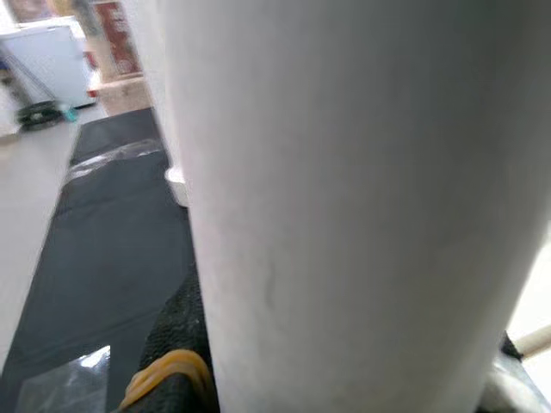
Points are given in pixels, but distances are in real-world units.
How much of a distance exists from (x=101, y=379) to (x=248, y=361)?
20.2cm

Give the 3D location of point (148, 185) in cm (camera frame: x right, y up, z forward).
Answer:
(-15.5, 2.5, 42.5)

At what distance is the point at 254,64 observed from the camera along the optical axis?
43 millimetres

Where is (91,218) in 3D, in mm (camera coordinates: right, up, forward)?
(-200, -13, 377)

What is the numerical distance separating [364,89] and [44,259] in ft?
1.21

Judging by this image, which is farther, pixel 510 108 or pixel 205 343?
pixel 205 343

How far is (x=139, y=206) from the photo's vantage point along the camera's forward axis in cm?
38.7

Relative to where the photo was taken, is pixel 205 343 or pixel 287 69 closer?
pixel 287 69

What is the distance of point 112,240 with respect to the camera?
1.104 feet

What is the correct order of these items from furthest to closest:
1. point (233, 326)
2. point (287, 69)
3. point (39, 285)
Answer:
point (39, 285), point (233, 326), point (287, 69)

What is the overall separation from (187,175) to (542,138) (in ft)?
0.17

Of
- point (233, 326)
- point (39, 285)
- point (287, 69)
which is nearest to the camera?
point (287, 69)

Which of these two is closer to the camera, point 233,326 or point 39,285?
point 233,326

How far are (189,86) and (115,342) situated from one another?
238 mm

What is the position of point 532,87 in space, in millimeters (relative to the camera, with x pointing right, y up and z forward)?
(31, 14, 41)

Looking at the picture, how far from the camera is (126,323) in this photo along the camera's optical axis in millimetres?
249

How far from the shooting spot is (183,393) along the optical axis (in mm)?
61

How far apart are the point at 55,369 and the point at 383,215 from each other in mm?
261

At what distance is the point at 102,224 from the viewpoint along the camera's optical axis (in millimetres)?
364

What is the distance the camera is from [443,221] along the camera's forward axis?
0.152ft

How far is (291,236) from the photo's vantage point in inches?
1.95

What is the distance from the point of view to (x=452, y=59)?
3.9cm

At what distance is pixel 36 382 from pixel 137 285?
8.7 cm
